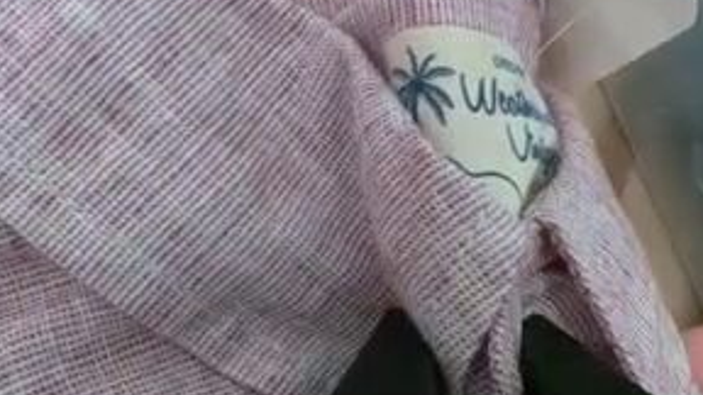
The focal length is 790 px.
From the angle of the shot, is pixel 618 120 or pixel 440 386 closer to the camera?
pixel 440 386

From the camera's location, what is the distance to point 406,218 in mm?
94

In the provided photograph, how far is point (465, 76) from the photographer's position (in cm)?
10.5

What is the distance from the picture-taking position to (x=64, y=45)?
0.110 meters

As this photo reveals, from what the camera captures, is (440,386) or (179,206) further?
(179,206)

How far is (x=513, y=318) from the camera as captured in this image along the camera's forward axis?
9.1 centimetres

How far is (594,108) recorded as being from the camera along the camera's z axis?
12.65 inches

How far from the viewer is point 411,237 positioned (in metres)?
0.094

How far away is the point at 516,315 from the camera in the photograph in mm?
91

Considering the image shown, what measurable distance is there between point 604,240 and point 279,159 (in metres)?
0.046

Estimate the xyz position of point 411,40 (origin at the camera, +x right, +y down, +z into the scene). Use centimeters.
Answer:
(0.8, -2.1, 10.7)

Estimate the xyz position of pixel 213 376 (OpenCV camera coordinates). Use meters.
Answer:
(-0.020, 0.026, 0.116)

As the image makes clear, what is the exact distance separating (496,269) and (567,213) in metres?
0.020

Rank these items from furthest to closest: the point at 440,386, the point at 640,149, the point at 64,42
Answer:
the point at 640,149 > the point at 64,42 > the point at 440,386

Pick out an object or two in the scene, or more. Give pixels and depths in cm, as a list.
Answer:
- pale pink checked shirt [128, 162]: 11.1 cm

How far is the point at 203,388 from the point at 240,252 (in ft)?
0.070

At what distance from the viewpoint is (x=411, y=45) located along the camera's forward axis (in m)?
0.107
